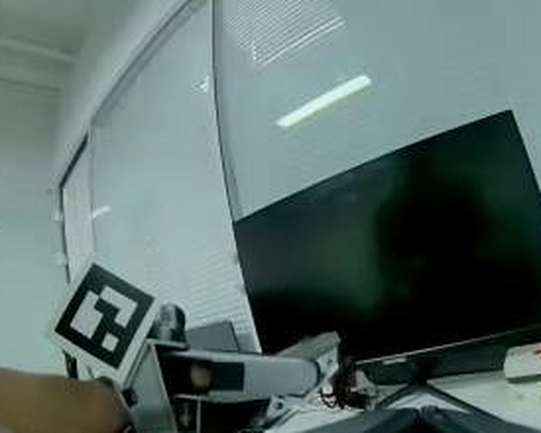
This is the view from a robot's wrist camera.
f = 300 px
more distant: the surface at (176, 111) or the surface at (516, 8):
The surface at (176, 111)
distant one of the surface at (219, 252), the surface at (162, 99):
The surface at (162, 99)
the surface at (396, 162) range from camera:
19.0 inches
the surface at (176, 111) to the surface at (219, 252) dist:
25.0 inches
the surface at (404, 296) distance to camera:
17.5 inches
